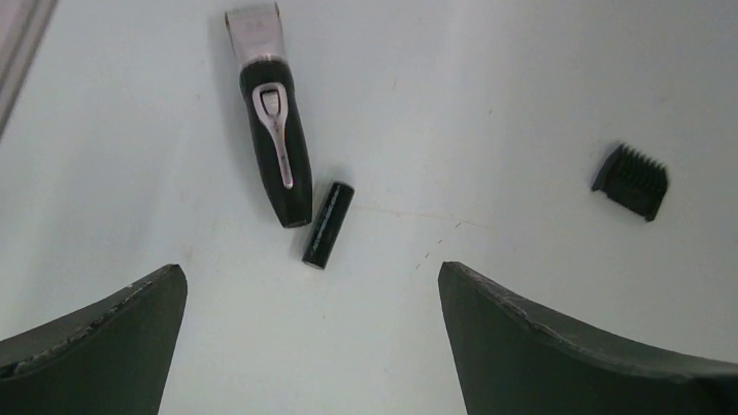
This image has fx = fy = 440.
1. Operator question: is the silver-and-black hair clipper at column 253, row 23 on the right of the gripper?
No
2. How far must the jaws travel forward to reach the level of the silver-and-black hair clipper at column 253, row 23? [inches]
About 10 inches, forward only.
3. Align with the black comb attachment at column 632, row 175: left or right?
Should be right.
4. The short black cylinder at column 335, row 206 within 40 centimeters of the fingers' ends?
Yes
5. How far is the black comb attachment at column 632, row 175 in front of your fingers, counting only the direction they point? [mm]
Still 166 millimeters.
